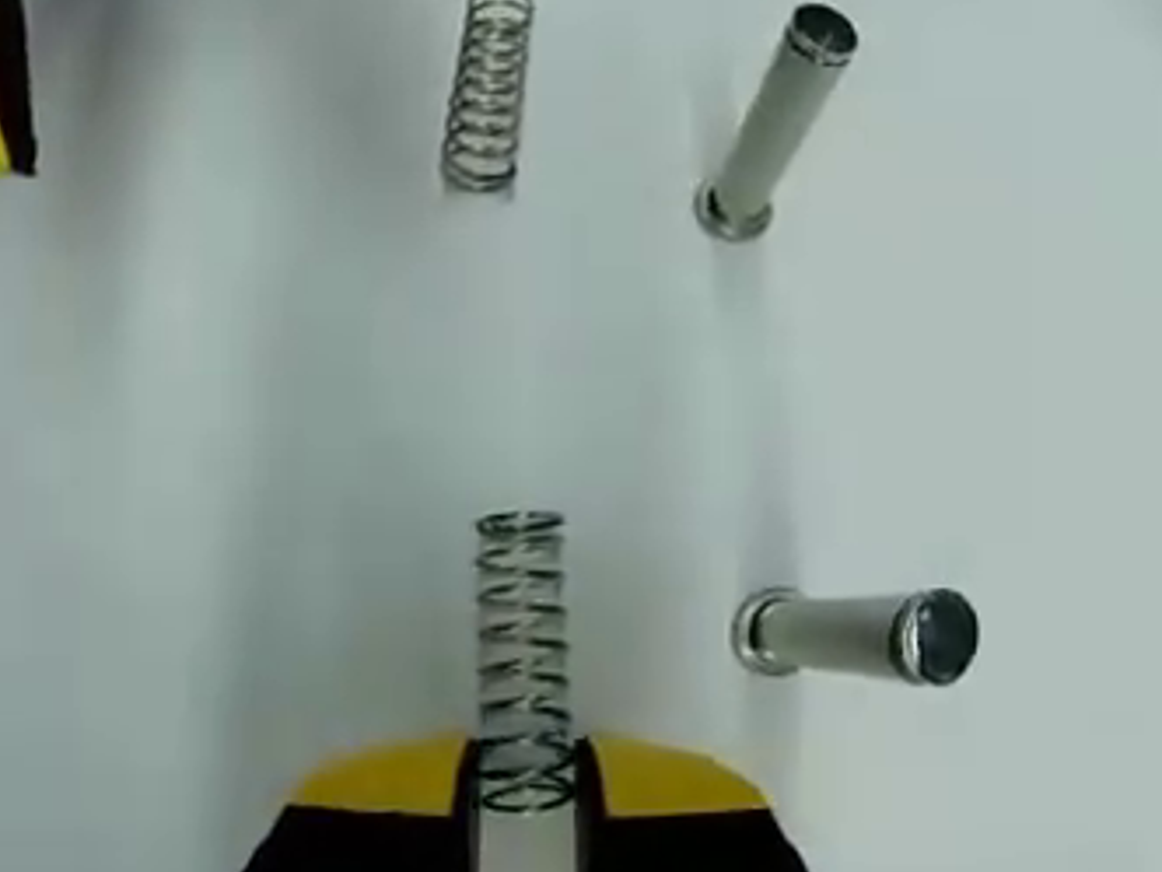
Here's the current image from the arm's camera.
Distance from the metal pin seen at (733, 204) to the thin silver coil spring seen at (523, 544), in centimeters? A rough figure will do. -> It comes to 8cm.
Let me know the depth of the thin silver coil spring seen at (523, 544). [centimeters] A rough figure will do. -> Close to 13cm.
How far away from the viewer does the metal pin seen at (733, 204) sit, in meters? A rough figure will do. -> Approximately 0.14m.
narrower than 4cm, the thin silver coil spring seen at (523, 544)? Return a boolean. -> True
